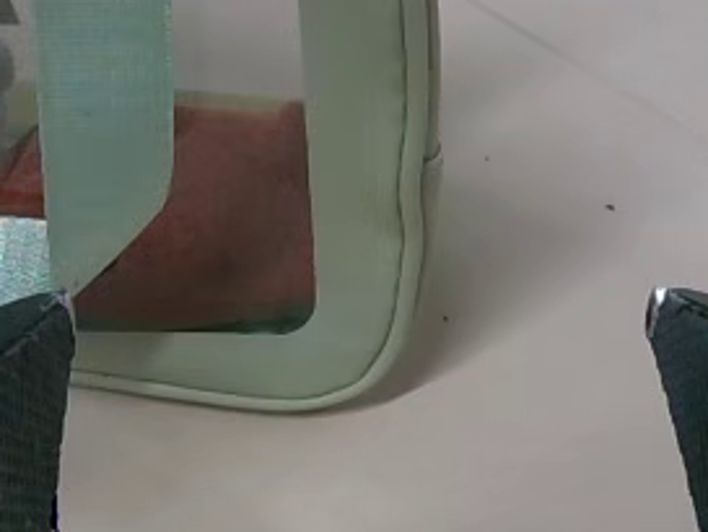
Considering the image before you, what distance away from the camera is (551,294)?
0.262 meters

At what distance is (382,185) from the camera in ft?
0.674

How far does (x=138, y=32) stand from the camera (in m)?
0.176

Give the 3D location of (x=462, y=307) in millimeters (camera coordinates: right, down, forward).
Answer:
(27, 10, 258)

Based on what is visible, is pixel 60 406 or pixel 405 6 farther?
pixel 405 6

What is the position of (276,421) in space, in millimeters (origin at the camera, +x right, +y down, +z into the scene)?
(-18, 35, 237)

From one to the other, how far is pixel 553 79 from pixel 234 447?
0.157 m

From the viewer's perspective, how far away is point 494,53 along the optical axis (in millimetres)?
328

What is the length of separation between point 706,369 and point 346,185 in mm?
119

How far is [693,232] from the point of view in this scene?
27.6cm

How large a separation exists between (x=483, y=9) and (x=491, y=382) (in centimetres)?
15.2

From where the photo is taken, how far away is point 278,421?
9.31 inches

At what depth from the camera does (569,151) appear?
11.65 inches

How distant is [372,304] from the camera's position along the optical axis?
0.741 feet

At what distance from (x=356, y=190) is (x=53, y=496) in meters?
0.126

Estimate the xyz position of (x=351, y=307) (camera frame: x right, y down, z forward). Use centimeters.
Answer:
(-0.1, 0.9, 22.8)

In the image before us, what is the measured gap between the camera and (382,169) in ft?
0.666

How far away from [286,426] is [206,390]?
2.1 cm

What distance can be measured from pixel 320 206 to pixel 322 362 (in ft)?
0.141
